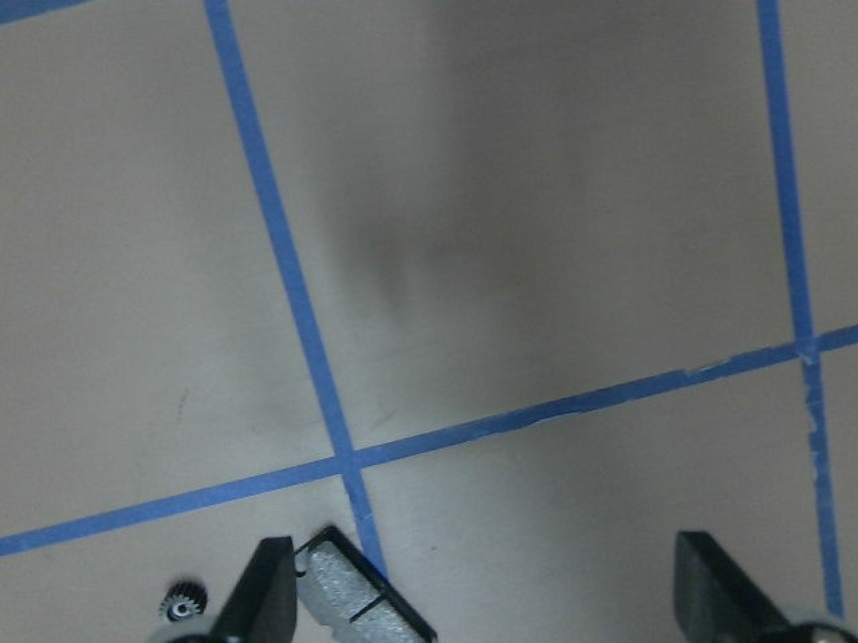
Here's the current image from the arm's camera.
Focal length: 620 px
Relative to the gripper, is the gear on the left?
Yes.
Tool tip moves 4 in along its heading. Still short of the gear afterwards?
Yes.
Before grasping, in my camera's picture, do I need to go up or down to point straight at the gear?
The answer is down.
